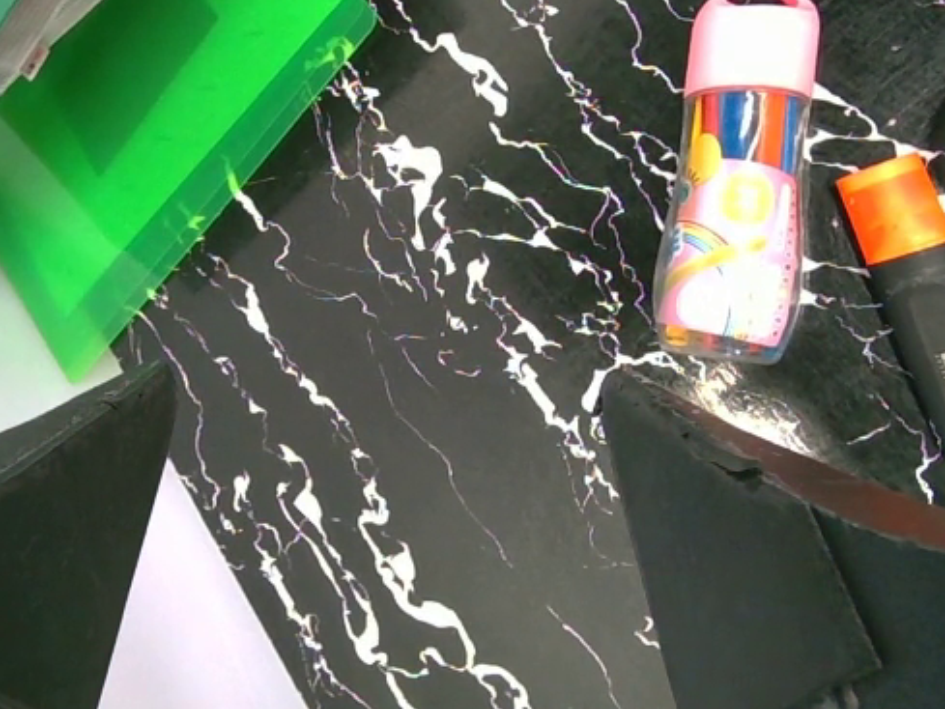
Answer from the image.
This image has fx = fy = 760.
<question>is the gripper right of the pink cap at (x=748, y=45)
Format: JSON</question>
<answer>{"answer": false}</answer>
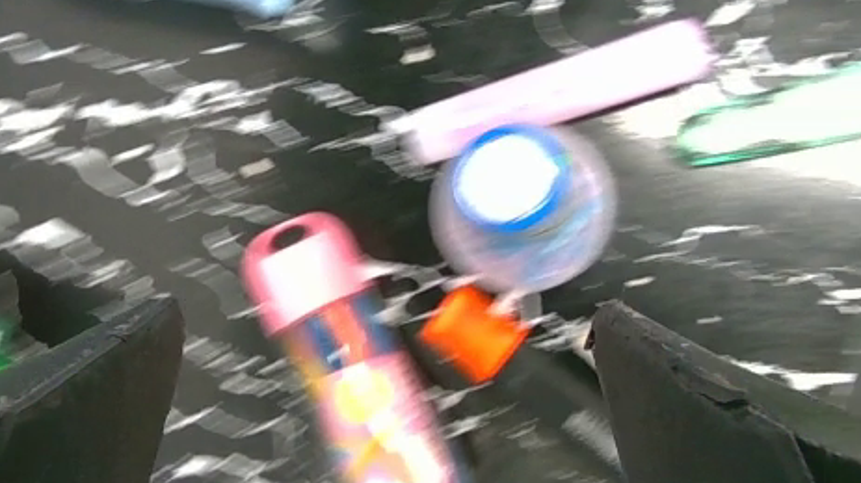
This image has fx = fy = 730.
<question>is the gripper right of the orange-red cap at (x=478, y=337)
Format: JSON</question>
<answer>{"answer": false}</answer>
